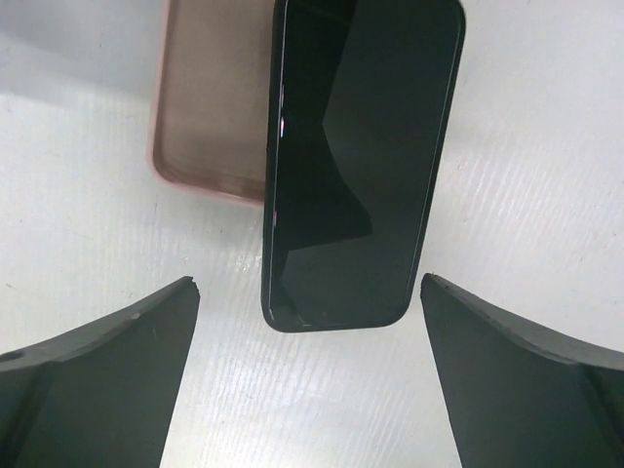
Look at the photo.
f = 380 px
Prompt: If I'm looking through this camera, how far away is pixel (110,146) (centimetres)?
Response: 17.4 centimeters

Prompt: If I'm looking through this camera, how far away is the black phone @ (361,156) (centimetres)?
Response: 16.0 centimeters

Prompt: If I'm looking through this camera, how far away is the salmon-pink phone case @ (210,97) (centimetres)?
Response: 16.7 centimeters

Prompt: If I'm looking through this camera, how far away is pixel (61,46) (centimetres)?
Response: 16.0 centimeters

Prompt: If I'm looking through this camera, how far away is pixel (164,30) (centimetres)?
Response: 15.8 centimeters

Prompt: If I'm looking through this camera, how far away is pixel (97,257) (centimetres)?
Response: 19.3 centimeters

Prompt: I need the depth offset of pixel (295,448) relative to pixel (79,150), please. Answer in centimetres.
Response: 6.3 centimeters

